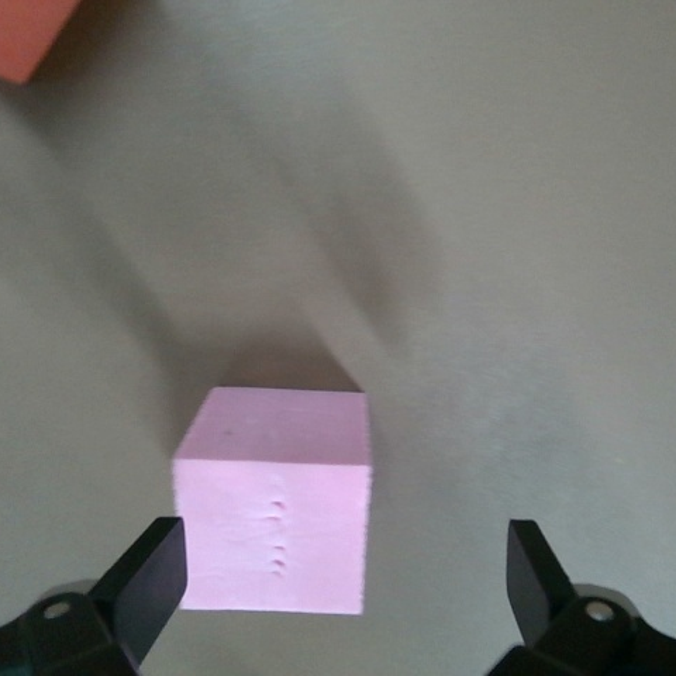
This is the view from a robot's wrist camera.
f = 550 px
Q: What distance separates the pink block at (276, 514) from the camera, in cm? Just the number.
A: 17.8
Q: how wide the pink block at (276, 514) is, in cm? Just the number.
A: 6.3
